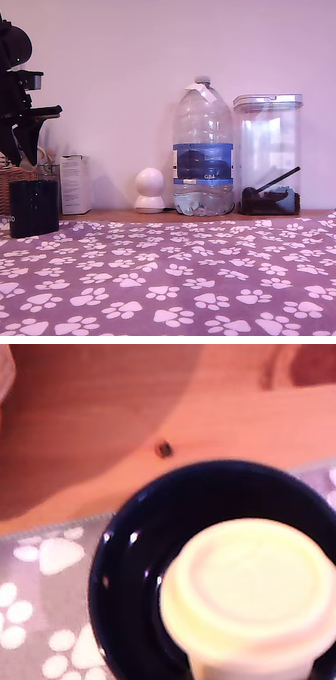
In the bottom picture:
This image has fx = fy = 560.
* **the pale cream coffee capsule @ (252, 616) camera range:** 9.2 cm
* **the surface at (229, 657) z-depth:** 9.0 cm
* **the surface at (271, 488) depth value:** 18.5 cm
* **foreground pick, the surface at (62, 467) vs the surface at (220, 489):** The surface at (220, 489)
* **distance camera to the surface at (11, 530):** 26.9 cm
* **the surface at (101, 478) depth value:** 27.6 cm
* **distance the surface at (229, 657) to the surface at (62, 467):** 20.5 cm
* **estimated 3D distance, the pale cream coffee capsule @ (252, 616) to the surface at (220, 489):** 10.4 cm
